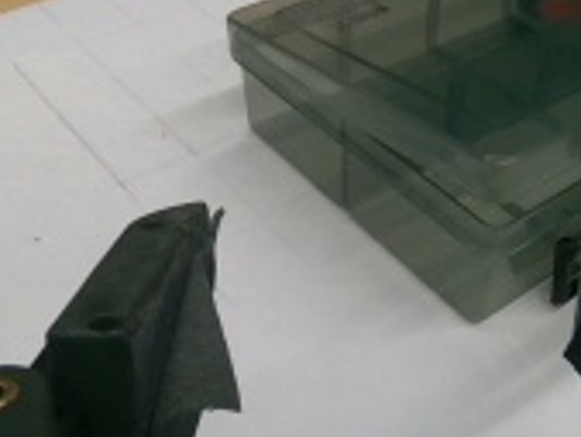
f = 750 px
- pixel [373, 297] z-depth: 0.23 meters.
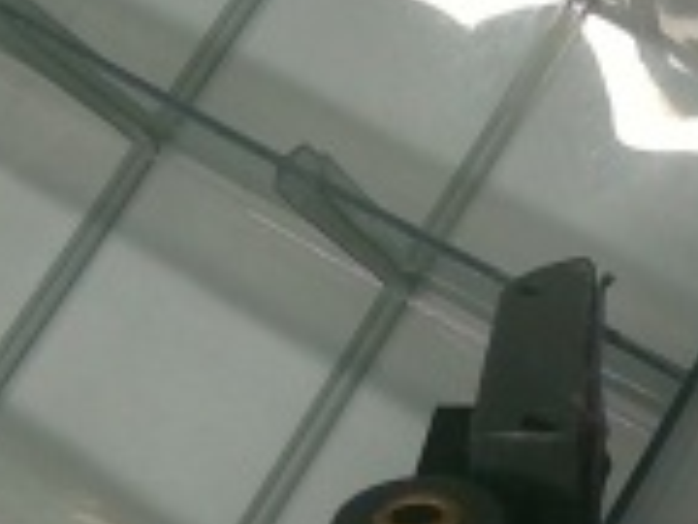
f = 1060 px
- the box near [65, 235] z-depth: 0.18 meters.
